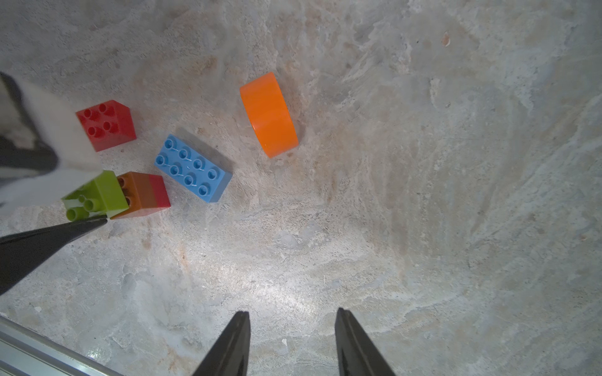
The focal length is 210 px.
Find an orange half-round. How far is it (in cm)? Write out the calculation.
Location: (262, 97)
Opposite edges: (250, 123), (286, 108)
Size in pixels = sqrt((286 - 250)^2 + (123 - 108)^2) = 39 px
Real size ≈ 3.1 cm
Depth = focal length * real size / size in pixels = 210 * 3.1 / 39 = 16.7 cm
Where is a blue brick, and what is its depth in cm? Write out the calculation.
Location: (178, 161)
Opposite edges: (182, 184), (201, 155)
Size in pixels = sqrt((201 - 182)^2 + (184 - 155)^2) = 35 px
Real size ≈ 3.0 cm
Depth = focal length * real size / size in pixels = 210 * 3.0 / 35 = 18.0 cm
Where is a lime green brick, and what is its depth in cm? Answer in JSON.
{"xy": [97, 199], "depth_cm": 17.0}
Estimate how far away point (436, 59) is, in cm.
19.2
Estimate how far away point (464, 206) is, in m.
0.193
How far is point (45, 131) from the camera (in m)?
0.070
